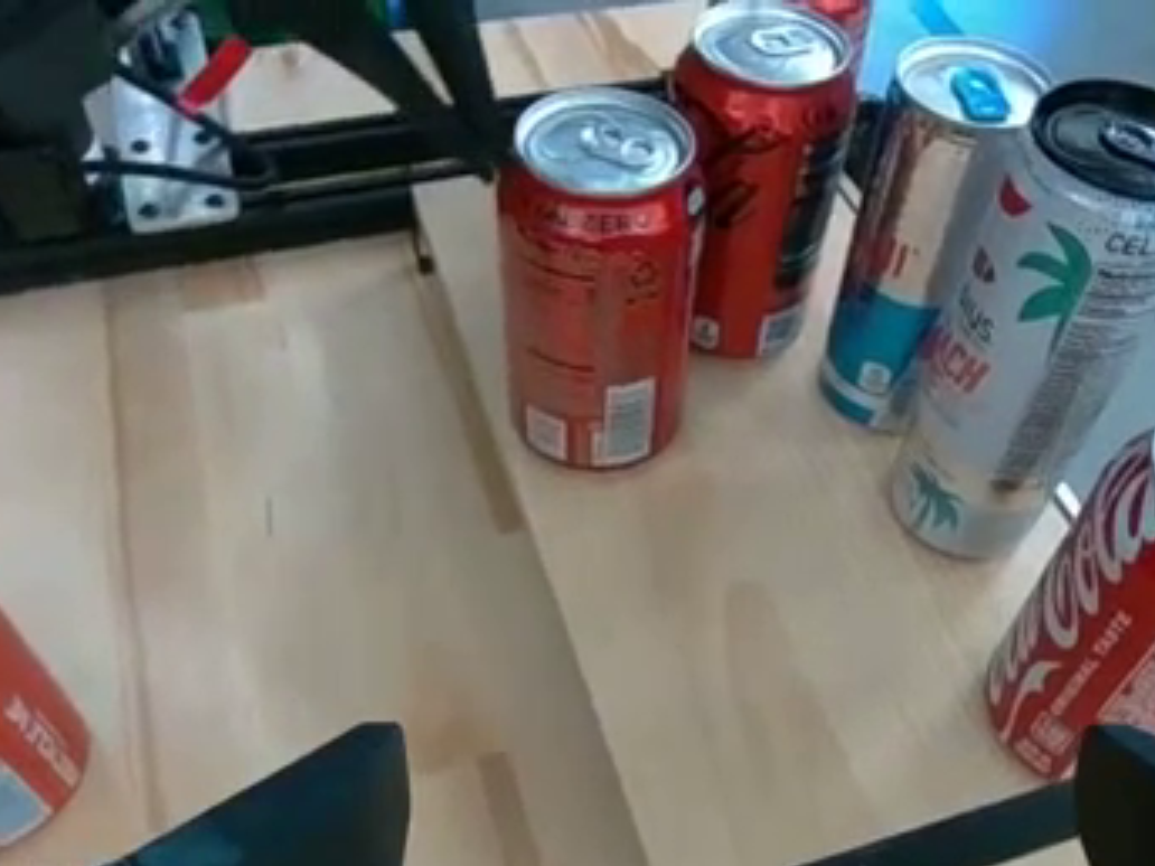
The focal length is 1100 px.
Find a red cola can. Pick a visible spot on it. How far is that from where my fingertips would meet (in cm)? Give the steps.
Where the fingertips would meet: at (771, 779), depth: about 10.9 cm
Red cola can: at (595, 186), depth: about 31.5 cm
Forward = object depth - fingertip depth = 31.5 - 10.9 = 20.6 cm
Right of the fingertips: about -3.1 cm
Down from the fingertips: about -13.6 cm
Straight-line distance = sqrt(forward^2 + right^2 + down^2) = sqrt(20.6^2 + (-3.1)^2 + (-13.6)^2) = 24.9 cm
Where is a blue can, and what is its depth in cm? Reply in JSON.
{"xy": [968, 85], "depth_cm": 33.6}
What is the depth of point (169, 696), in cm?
39.6
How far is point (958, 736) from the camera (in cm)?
35.6
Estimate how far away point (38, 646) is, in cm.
40.4
